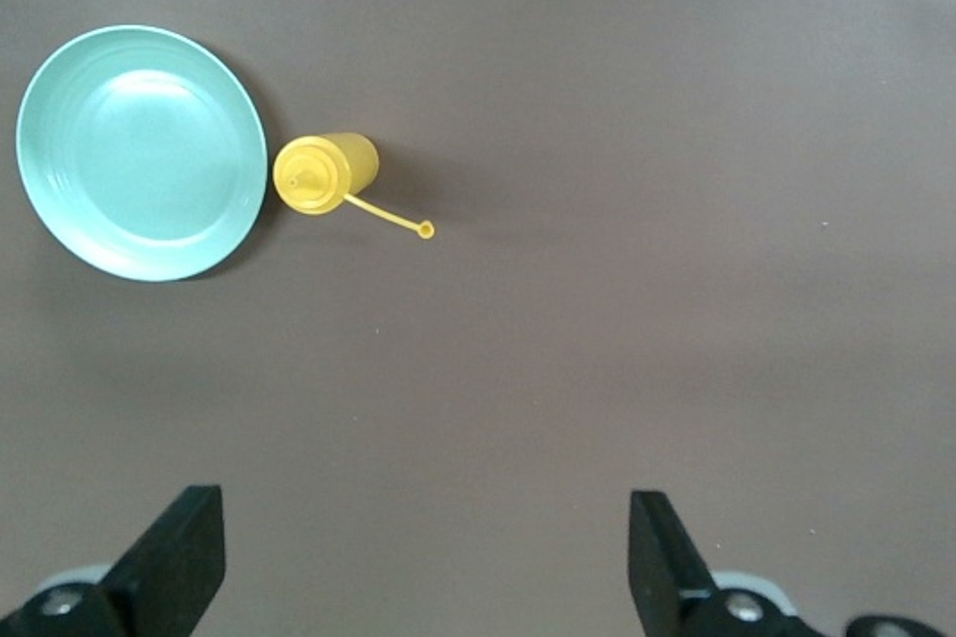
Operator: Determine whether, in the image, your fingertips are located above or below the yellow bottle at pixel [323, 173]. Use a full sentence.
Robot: The fingertips appear below the yellow bottle at pixel [323, 173] in the image.
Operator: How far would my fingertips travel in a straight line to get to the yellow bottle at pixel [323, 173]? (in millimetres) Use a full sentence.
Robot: The separation between the fingertips and the yellow bottle at pixel [323, 173] measures 281 mm.
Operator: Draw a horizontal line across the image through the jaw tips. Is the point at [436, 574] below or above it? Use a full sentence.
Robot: The point at [436, 574] appears below the jaw tips in the image.
